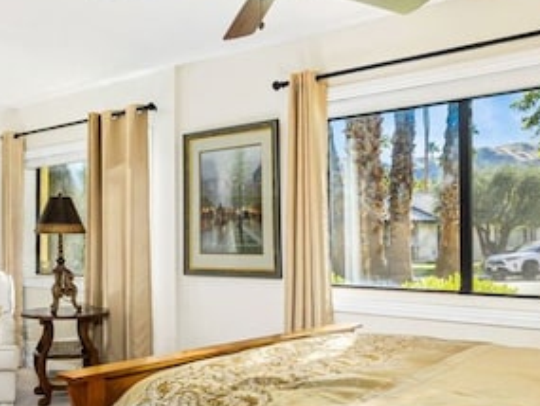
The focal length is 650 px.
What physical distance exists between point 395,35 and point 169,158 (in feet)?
6.02

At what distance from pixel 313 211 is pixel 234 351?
1768mm

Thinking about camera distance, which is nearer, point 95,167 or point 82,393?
point 82,393

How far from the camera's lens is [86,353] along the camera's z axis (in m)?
4.72

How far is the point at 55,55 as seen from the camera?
4701 mm

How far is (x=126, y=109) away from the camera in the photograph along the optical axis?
5284 millimetres

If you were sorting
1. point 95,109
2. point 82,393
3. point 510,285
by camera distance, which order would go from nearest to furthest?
point 82,393, point 510,285, point 95,109

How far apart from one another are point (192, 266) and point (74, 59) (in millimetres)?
1801

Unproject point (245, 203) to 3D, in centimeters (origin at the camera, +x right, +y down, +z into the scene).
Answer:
(-19, 1, 468)

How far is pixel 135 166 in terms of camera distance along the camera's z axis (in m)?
5.07

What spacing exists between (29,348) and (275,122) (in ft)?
10.8

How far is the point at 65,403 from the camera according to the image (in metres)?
4.55

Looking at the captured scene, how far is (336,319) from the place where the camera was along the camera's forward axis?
4.31 meters

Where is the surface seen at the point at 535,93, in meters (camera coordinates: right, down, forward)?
(1.38, -0.57, 3.88)

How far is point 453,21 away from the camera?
4.01 metres

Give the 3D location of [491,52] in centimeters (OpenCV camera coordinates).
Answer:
(115, -79, 387)

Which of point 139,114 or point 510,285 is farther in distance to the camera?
point 139,114

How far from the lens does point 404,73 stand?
4.13m

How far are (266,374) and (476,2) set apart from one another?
2.74 meters

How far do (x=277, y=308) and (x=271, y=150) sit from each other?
1074 mm

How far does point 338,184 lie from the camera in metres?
4.50

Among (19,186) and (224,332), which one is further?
(19,186)

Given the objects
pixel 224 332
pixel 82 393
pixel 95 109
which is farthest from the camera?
pixel 95 109
